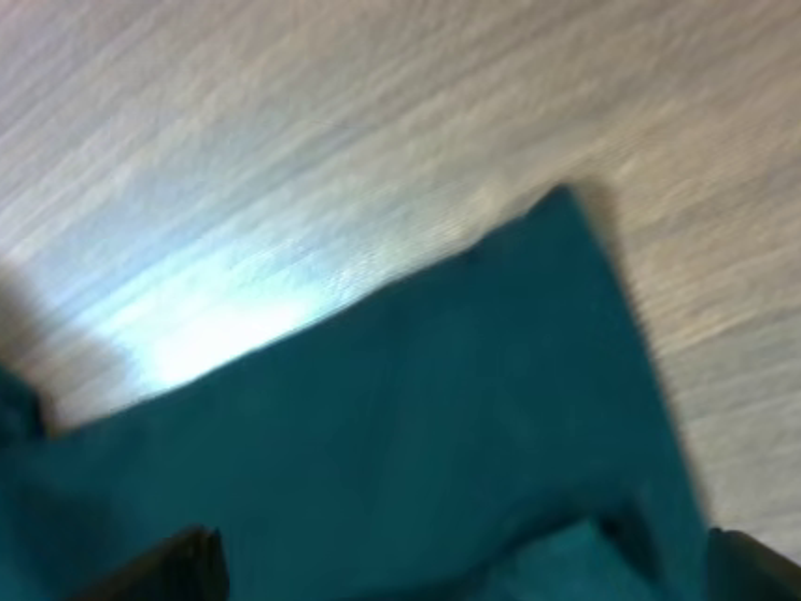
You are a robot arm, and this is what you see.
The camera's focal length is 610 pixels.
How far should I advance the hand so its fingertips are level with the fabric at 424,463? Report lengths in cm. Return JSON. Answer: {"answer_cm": 16}
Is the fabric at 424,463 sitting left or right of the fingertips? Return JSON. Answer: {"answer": "left"}
